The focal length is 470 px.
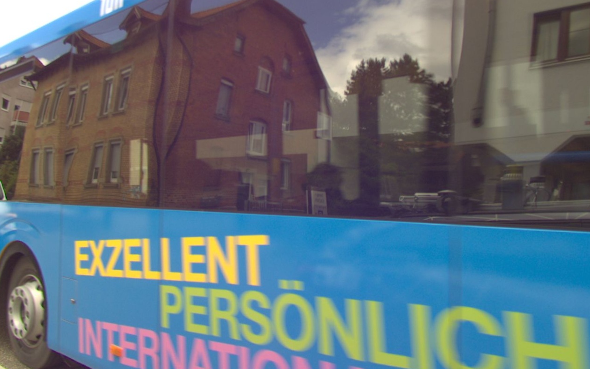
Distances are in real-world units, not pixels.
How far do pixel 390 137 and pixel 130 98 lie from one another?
2.01 metres

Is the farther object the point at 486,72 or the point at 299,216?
the point at 299,216

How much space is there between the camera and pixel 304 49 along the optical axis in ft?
6.46

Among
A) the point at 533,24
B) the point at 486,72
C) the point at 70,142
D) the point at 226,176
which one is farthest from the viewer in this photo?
the point at 70,142

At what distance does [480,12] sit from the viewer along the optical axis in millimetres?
2436

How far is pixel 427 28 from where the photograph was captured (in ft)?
8.47

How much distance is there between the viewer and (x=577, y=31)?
2.18 m

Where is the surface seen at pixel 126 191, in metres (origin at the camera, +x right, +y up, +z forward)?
(-1.15, -0.04, 3.09)

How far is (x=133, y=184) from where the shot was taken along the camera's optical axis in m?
3.08

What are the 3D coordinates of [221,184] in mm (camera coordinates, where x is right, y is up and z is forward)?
(-372, 1, 2326)

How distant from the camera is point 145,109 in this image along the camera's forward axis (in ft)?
10.3

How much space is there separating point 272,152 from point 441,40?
5.86ft

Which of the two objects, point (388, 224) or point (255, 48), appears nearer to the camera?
point (255, 48)

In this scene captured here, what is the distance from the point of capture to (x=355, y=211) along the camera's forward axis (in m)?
4.61

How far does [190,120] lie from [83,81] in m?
1.40

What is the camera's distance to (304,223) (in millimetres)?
3948

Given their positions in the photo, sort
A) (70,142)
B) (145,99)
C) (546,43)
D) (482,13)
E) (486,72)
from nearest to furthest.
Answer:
(482,13), (145,99), (486,72), (546,43), (70,142)

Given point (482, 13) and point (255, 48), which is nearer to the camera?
point (255, 48)

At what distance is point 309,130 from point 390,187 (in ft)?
7.72

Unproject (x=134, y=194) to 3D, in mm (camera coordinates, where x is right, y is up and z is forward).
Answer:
(-973, -60, 2763)

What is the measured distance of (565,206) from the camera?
1.47 m

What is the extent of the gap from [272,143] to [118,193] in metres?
1.54

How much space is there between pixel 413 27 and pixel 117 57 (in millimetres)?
1869
